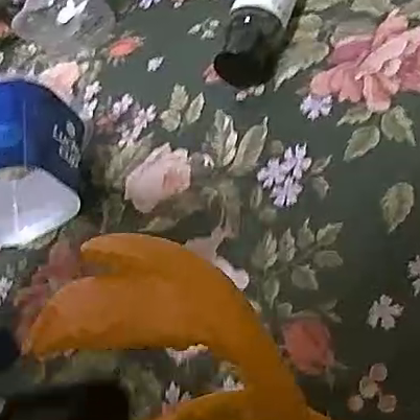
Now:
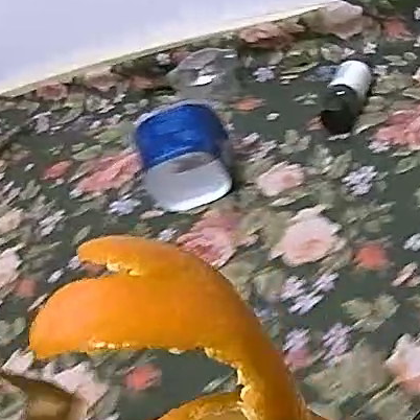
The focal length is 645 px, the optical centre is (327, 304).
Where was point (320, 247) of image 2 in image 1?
hidden
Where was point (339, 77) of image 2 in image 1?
out of view
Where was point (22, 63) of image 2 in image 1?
out of view
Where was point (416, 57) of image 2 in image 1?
out of view
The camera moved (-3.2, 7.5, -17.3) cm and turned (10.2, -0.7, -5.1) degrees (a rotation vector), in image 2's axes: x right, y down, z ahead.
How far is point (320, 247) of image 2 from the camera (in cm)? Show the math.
Match in image 1: hidden, so can't triangulate
Depth by eye ≈ 38.6 cm
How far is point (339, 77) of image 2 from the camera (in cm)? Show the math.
Match in image 1: out of view, so can't triangulate
Depth by eye ≈ 46.6 cm
